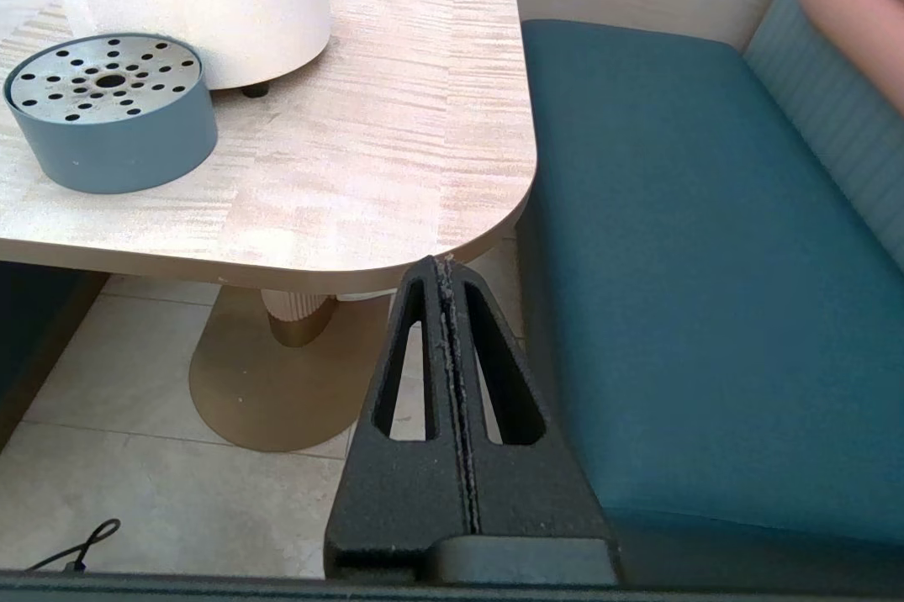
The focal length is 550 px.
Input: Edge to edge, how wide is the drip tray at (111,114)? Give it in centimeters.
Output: about 11.4 centimeters
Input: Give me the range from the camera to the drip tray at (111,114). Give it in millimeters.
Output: about 322 millimeters
